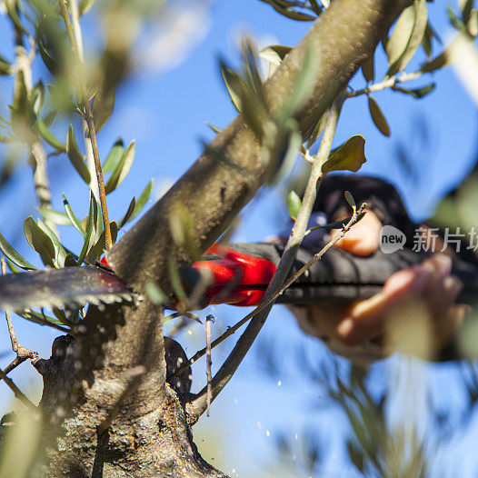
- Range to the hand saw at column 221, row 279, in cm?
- 60.7 cm.
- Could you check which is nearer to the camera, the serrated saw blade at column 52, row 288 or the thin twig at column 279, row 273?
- Going with the serrated saw blade.
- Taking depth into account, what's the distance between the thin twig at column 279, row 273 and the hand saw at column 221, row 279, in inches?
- Somewhere around 1.8 in.
